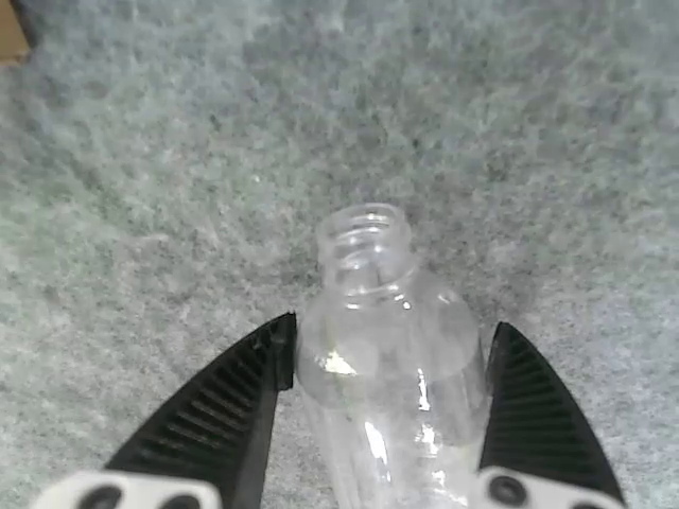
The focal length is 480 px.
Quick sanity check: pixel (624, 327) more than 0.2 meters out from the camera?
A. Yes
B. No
B
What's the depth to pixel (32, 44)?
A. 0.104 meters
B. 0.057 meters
A
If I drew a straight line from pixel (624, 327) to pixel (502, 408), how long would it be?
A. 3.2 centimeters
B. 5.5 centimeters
B
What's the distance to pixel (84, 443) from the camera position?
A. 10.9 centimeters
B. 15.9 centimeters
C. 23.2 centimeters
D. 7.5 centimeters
B
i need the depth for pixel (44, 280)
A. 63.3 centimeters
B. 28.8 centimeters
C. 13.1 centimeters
C
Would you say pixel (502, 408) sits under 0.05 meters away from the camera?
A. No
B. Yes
A
